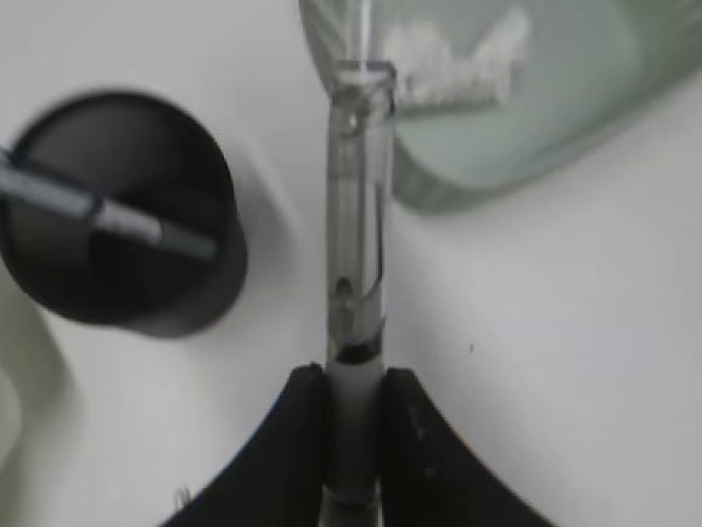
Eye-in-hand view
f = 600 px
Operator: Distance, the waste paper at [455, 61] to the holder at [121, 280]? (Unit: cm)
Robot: Approx. 21.9 centimetres
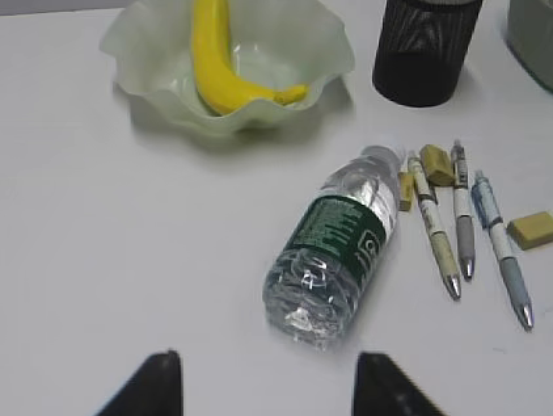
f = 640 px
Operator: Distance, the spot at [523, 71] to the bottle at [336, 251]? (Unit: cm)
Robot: Approx. 35.4 centimetres
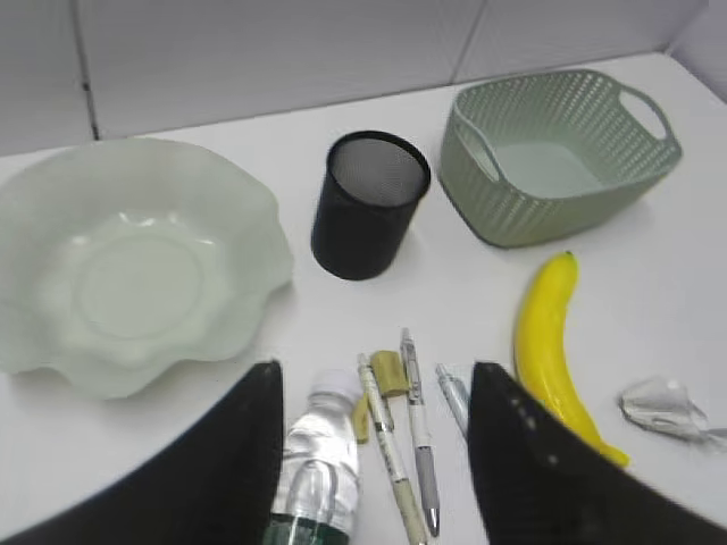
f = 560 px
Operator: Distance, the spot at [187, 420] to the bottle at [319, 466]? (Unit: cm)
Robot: Approx. 10.5 centimetres
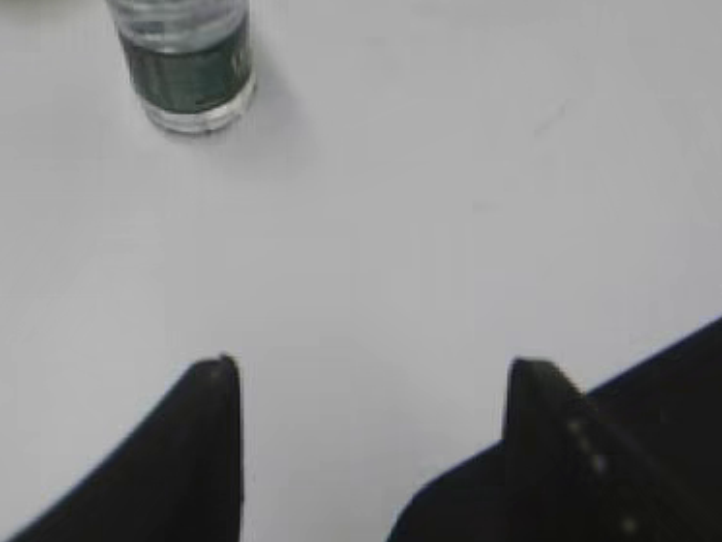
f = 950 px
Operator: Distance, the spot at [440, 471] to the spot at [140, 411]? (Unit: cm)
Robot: Approx. 12.8 centimetres
